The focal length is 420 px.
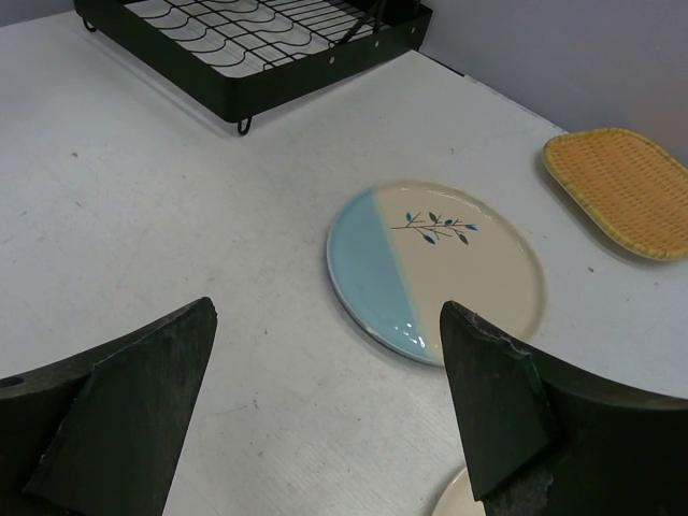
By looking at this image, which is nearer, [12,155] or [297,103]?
[12,155]

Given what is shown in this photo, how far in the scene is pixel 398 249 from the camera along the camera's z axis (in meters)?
0.39

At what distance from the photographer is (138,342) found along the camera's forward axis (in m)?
0.10

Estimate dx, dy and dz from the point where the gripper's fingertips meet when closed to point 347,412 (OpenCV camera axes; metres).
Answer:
(0.009, 0.090, 0.154)

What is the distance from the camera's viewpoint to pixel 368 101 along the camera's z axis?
0.55m

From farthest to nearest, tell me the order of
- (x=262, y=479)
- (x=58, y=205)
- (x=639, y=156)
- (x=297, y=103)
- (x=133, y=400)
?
(x=639, y=156) → (x=297, y=103) → (x=58, y=205) → (x=262, y=479) → (x=133, y=400)

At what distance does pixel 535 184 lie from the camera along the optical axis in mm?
501

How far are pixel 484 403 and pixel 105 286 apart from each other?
12.49 inches

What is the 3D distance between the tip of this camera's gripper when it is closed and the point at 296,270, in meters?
0.22

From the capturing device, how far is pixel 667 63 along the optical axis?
0.50m

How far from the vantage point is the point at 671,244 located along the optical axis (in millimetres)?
450

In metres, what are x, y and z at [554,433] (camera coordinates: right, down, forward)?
(0.035, 0.028, 0.070)

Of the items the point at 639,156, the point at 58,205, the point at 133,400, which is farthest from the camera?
the point at 639,156

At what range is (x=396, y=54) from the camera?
62.2cm

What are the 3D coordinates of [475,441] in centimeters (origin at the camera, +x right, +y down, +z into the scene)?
(3.5, 4.7, 11.1)

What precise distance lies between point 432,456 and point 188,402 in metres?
0.22

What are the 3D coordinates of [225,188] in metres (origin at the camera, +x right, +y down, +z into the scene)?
(-0.117, -0.074, 0.412)

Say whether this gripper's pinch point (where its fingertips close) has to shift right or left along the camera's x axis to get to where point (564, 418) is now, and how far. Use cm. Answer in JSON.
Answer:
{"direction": "right", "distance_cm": 4.1}

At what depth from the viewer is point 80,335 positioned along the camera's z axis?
0.30 metres

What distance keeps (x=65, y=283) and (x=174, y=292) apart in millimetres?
83

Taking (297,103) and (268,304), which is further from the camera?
(297,103)

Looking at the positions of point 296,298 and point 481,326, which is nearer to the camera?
point 481,326

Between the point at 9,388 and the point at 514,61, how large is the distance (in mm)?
699

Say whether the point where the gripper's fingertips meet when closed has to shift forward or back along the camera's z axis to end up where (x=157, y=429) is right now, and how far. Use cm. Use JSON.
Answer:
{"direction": "back", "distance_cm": 4.5}

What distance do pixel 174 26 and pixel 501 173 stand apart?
46.2 cm

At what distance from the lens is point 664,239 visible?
457 millimetres

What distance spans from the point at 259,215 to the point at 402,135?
21.9cm
